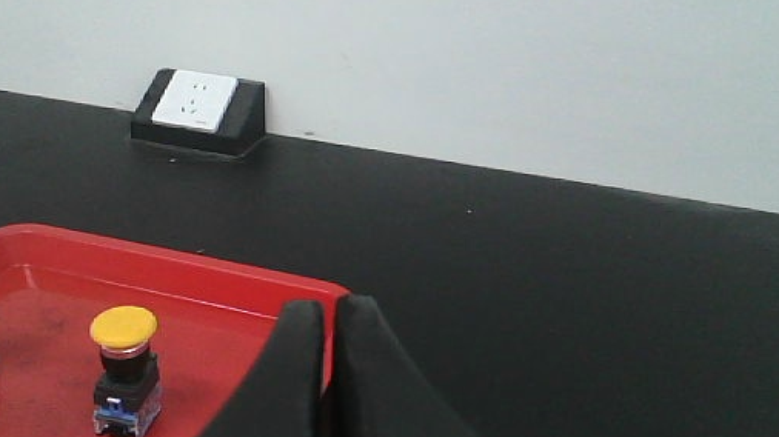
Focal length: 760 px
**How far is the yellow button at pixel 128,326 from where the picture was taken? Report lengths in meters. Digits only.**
0.458

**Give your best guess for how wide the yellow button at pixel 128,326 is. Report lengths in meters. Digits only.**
0.039

